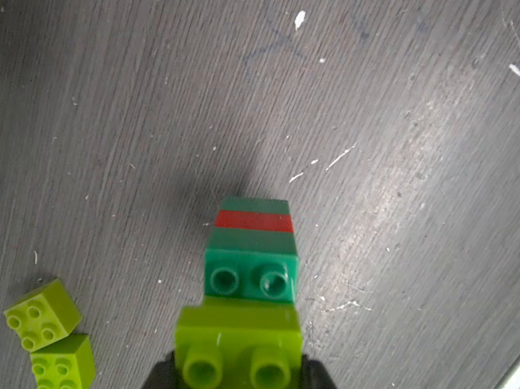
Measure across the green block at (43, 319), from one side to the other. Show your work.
Physical size ≈ 3.3 cm
Edges: (28, 294), (57, 340)
Apparent size = sqrt((57 - 28)^2 + (340 - 294)^2) = 54 px
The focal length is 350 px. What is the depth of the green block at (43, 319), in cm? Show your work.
Depth = focal length * physical size / apparent size = 350 * 3.3 / 54 = 21.4 cm
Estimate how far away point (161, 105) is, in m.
0.20
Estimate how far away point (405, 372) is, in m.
0.23
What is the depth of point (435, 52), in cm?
18.2
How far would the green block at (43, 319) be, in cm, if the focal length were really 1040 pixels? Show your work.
Depth = focal length * physical size / apparent size = 1040 * 3.3 / 54 = 63.6 cm
